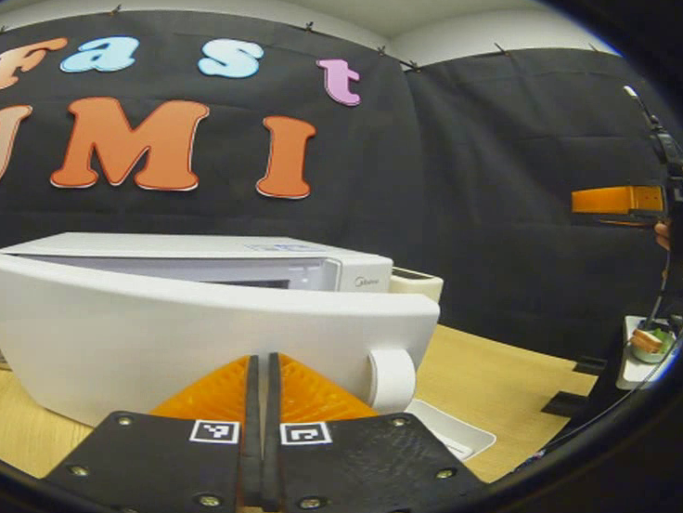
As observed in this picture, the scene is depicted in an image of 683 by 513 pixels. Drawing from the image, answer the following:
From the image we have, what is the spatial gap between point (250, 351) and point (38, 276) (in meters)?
0.129

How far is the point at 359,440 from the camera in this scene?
2.76 inches

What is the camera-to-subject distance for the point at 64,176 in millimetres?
439

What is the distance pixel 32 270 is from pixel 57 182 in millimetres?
619

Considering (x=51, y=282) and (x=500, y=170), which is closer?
(x=51, y=282)

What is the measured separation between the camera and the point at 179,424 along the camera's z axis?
6.5 centimetres

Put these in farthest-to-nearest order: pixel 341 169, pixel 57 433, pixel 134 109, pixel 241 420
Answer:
pixel 341 169
pixel 134 109
pixel 57 433
pixel 241 420

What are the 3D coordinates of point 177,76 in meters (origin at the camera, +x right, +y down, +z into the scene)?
(-0.394, -0.548, 0.560)

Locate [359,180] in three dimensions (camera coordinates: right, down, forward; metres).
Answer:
(0.063, -0.259, 0.887)

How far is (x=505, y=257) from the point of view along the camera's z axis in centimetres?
102.6

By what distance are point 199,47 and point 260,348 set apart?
35.75 inches

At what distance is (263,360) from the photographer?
0.141 meters

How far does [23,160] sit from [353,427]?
2.798 feet

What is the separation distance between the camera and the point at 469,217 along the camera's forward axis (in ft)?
3.120

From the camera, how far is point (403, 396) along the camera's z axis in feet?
0.478

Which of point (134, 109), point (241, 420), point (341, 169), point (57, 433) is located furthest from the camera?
point (341, 169)

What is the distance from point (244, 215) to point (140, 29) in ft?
2.387

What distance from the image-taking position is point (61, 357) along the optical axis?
0.110m

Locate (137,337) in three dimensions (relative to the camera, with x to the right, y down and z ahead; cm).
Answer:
(-10.1, 5.1, 12.2)

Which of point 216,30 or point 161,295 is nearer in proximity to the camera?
point 161,295

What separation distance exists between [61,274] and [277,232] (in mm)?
661

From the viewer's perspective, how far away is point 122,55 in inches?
17.88

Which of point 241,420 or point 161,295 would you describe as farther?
point 161,295
